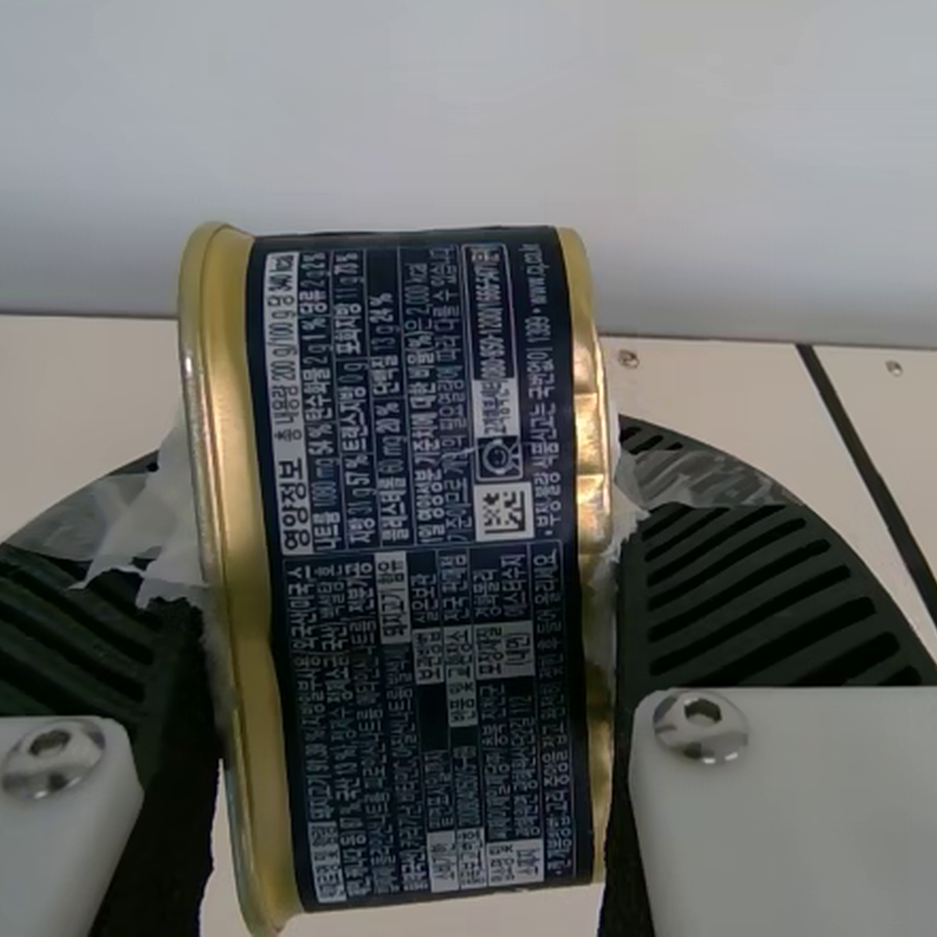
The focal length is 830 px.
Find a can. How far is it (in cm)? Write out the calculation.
Location: (423, 576)
Opposite edges: (204, 582), (608, 539)
Size in pixels = √((608 - 204)² + (582 - 539)²) = 406 px
Real size ≈ 4.6 cm
Distance from the camera = focal length × real size / size in pixels = 830 × 4.6 / 406 = 9.4 cm
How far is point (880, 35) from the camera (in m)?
0.440
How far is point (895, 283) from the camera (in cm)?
63.8
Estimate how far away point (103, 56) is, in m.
0.366
